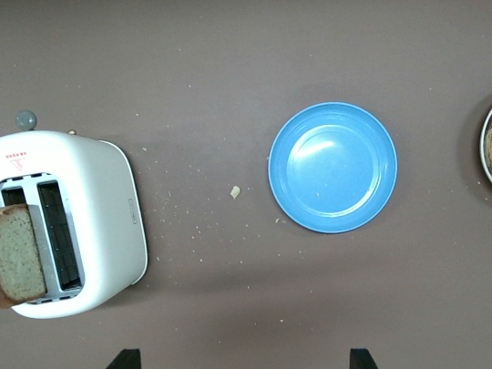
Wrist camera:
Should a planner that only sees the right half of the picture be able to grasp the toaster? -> No.
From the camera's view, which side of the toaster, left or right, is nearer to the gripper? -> Right.
